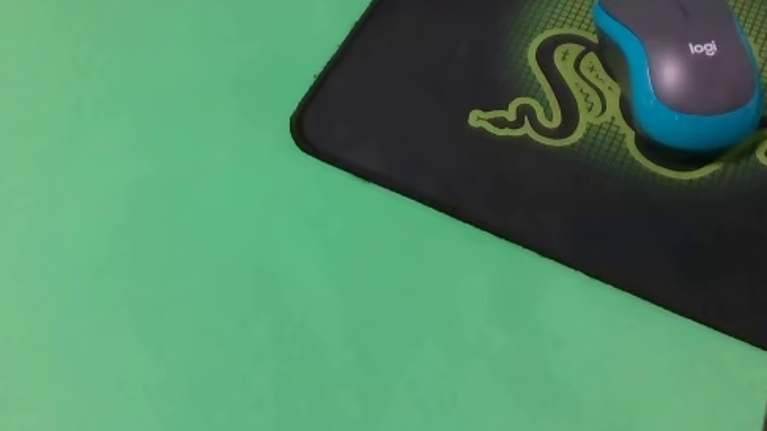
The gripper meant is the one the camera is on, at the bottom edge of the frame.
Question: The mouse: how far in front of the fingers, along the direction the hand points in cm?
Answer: approximately 29.3 centimeters

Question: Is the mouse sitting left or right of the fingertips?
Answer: right

